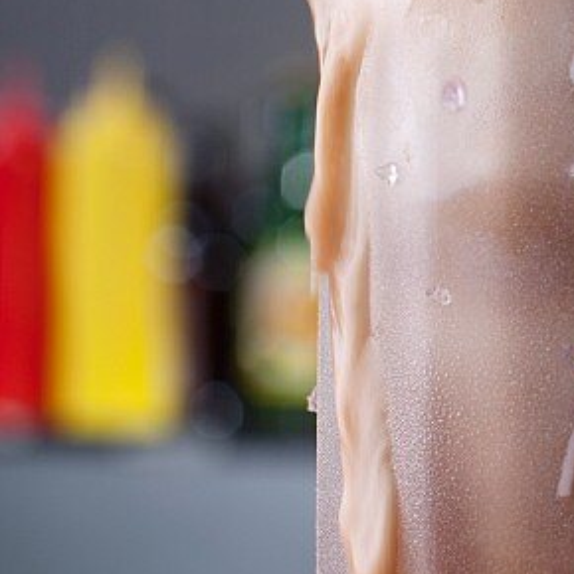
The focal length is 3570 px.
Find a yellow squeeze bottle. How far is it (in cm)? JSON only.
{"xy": [113, 264], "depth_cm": 151.3}
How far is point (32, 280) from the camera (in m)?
1.51
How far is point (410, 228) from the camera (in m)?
0.49
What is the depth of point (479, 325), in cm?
48.2
